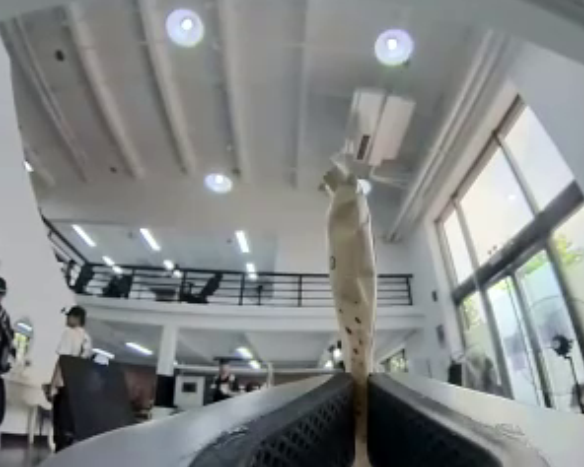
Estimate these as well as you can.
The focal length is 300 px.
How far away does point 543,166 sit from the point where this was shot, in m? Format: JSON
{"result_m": 2.95}
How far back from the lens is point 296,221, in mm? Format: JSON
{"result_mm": 7309}
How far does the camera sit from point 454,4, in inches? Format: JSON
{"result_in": 41}
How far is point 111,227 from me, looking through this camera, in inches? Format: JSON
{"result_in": 290}
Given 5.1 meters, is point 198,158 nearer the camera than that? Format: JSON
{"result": false}
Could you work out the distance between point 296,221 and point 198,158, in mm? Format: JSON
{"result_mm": 2865}
